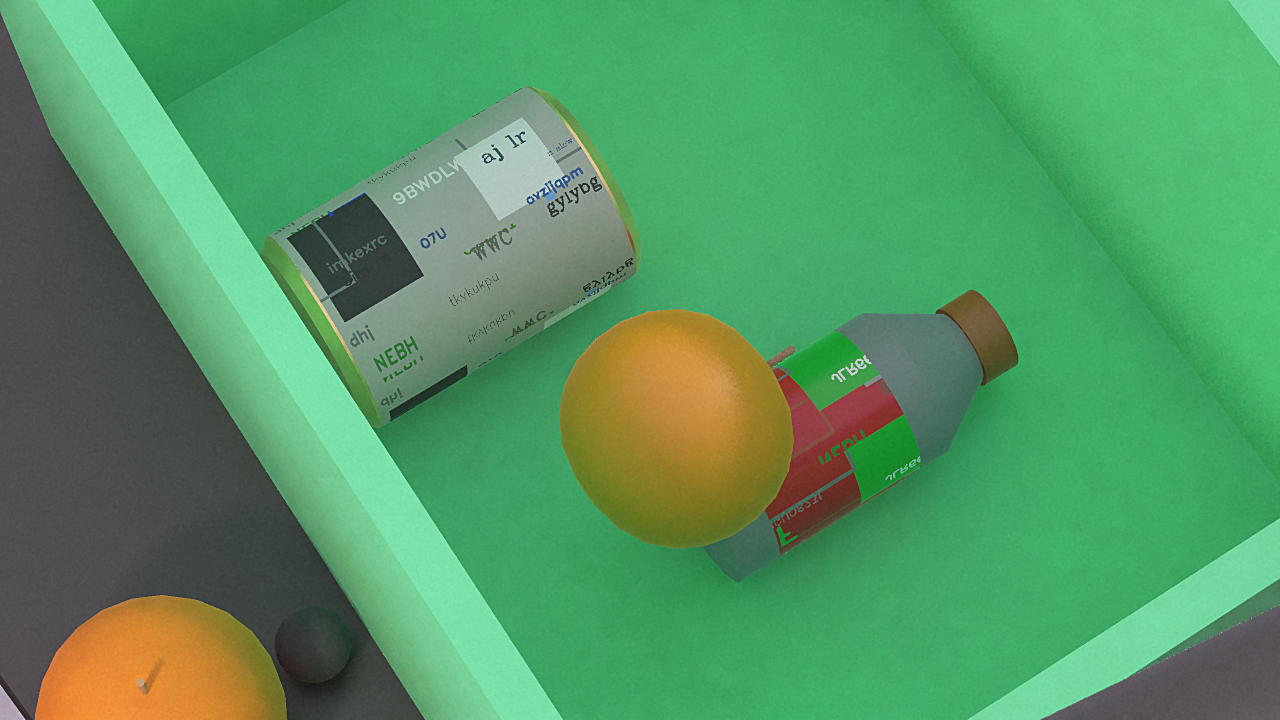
The surface at (x=998, y=303) — depth? Answer: ~1.148 meters
Distance of the can at (x=456, y=252) from the lens? Answer: ~1.078 meters
Checking: how far is the bottle at (x=870, y=416) from my camera right now? Answer: ~1.078 meters
Give me the range from the camera to the ball at (x=313, y=644). Answer: ~1.084 meters
Depth of the surface at (x=2, y=712) from the viewer? Answer: ~1.947 meters
In the actual world, the bottle at (x=870, y=416) is how far from the can at (x=456, y=252)? Answer: ~0.145 meters
Let me check the distance from the ball at (x=313, y=644) to the surface at (x=117, y=639). Answer: ~0.073 meters
